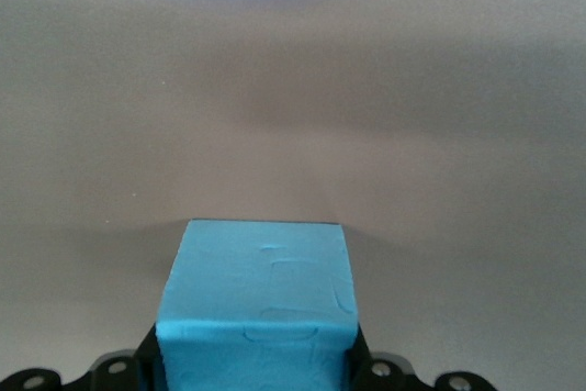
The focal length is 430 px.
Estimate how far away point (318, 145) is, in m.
0.158
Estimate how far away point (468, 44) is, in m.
0.144
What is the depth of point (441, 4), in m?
0.139
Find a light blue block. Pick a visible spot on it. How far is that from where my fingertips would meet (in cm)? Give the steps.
Where the fingertips would meet: pixel (262, 328), depth: about 16.4 cm
Light blue block: pixel (257, 325), depth: about 11.9 cm
Ahead = object depth - fingertip depth = 11.9 - 16.4 = -4.5 cm
Right of the fingertips: about 0.2 cm
Down from the fingertips: about -1.7 cm
Total distance = sqrt(ahead^2 + right^2 + down^2) = sqrt((-4.5)^2 + 0.2^2 + (-1.7)^2) = 4.8 cm
